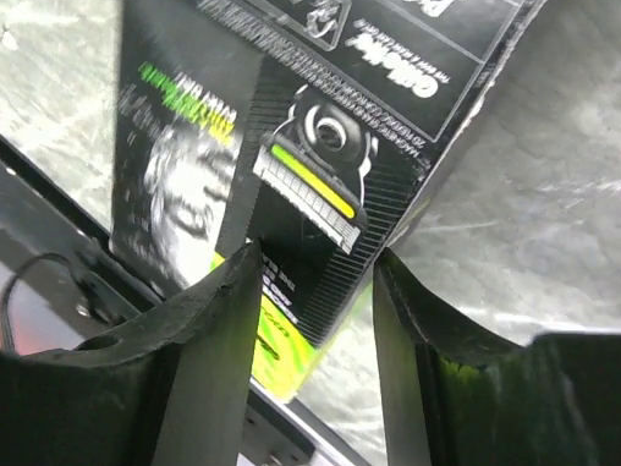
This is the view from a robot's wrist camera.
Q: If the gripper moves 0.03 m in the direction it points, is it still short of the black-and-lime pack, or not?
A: No
